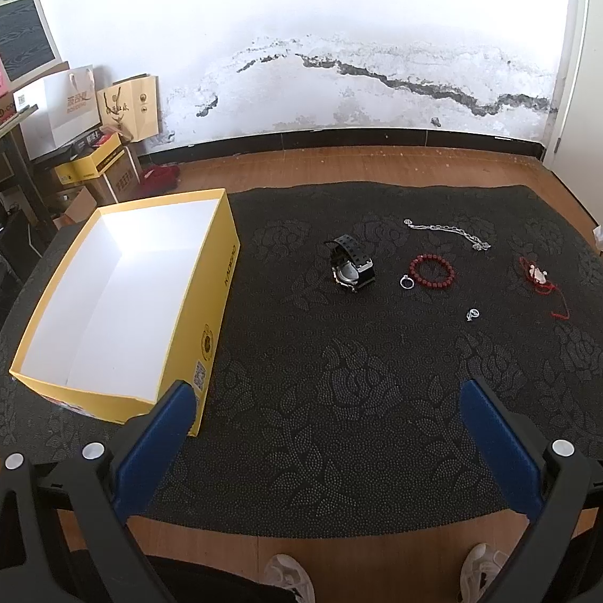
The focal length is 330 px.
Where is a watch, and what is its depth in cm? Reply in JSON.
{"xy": [351, 264], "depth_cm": 40.0}
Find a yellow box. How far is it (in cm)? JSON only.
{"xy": [89, 166], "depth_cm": 104.4}
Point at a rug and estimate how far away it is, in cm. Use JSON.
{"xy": [333, 429], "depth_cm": 31.7}
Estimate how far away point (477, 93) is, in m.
1.391
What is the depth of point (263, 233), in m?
0.520
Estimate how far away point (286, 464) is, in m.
0.294
